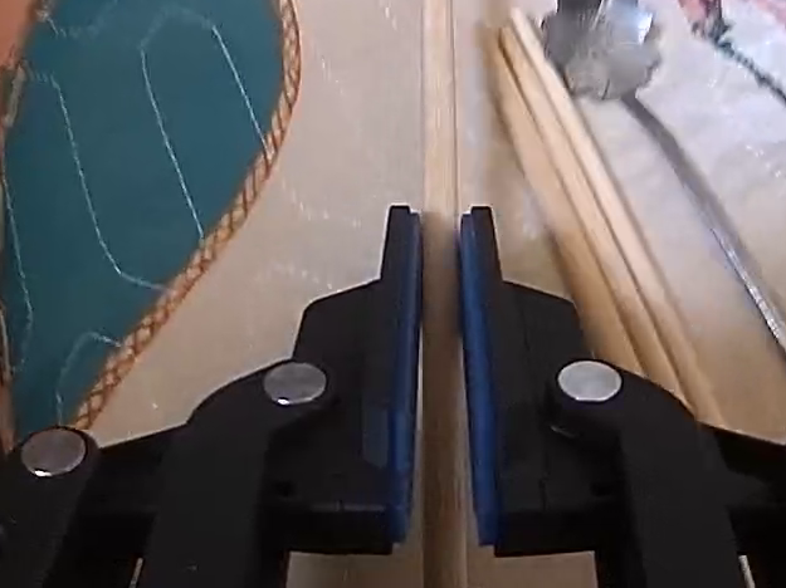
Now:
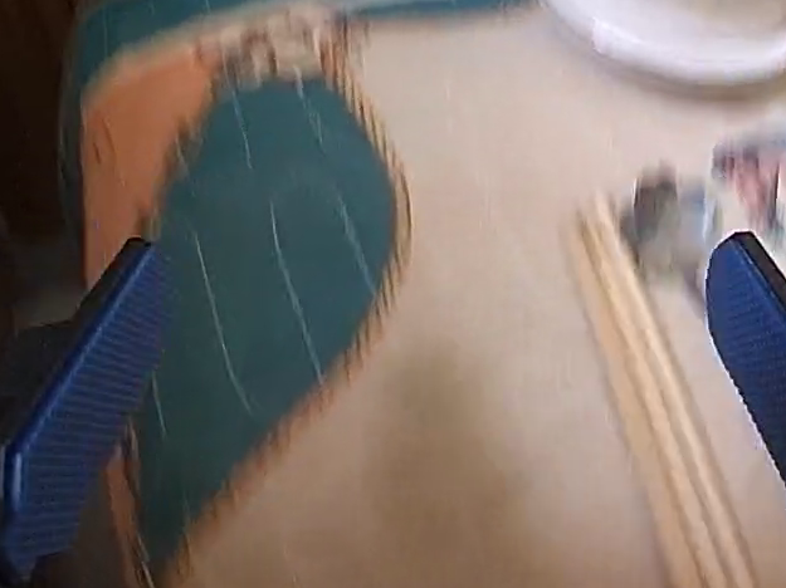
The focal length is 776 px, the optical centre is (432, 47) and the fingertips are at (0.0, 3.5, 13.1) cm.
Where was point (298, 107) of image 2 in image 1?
out of view
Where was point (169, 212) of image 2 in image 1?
[31, 65]
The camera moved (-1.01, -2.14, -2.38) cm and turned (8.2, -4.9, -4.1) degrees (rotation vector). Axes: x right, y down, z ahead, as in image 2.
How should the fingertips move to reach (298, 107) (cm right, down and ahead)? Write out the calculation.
Same point in image 1: out of view, so can't triangulate
Estimated depth ≈ 21.6 cm
Right of the camera = (x − centre x) × depth ÷ focal length = (298 − 432) × 21.6 ÷ 776 = -3.7 cm
Down from the camera = (y − centre y) × depth ÷ focal length = (107 − 47) × 21.6 ÷ 776 = 1.7 cm
From the fingertips = (right, down, depth) − fingertips = (-3.7, 1.7, 21.6) − (0.0, 3.5, 13.1) = (-3.7, -1.8, 8.5) cm
Would the fingertips close on that exact spot? no
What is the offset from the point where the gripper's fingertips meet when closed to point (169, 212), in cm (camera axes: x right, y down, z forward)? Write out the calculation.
Same point in image 1: (31, 65)
Lens distortion: too large to triangulate
Estimated depth ≈ 18.9 cm
Right of the camera ≈ -6.8 cm
Down from the camera ≈ 4.3 cm
From the fingertips = (right, down, depth) − fingertips = (-6.8, 4.3, 18.9) − (0.0, 3.5, 13.1) = (-6.8, 0.8, 5.8) cm
Would the fingertips close on that exact spot? no
